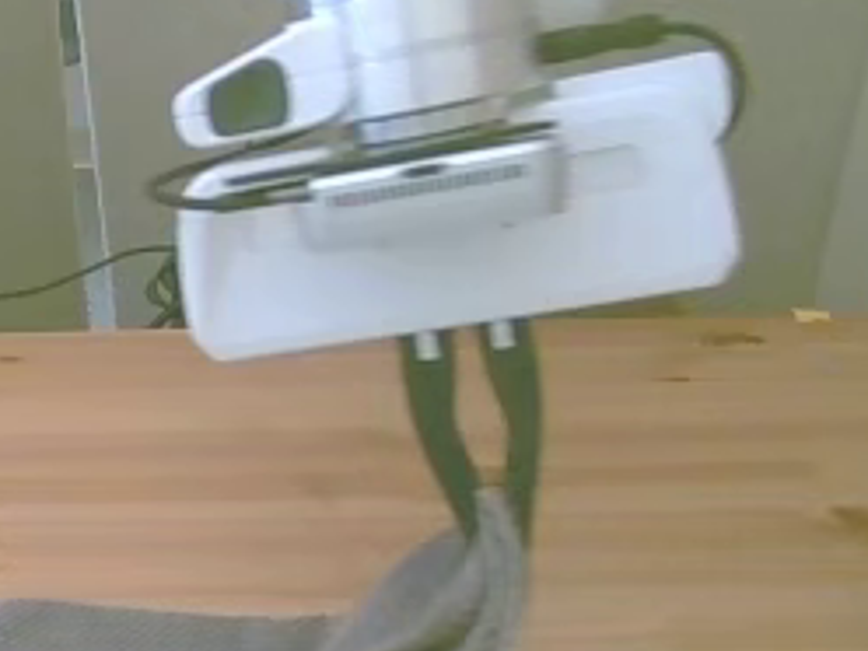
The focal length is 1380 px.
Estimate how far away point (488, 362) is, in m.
0.516
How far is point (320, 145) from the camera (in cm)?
48.8
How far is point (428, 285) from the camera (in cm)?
50.4
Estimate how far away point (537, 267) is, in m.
0.496
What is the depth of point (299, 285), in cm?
51.3
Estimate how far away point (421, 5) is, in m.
0.454
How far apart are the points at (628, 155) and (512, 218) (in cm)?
4.5
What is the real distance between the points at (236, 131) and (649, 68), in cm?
14.7
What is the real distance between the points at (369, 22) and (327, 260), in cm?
8.9
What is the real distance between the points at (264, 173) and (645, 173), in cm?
13.4
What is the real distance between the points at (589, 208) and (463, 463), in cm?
10.7
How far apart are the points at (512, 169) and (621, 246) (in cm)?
4.7
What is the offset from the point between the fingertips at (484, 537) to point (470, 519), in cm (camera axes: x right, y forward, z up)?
-0.8, -1.3, 0.8
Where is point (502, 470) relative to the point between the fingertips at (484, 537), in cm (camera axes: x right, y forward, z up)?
0.3, -2.0, 2.7
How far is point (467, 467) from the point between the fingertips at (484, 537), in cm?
3.5
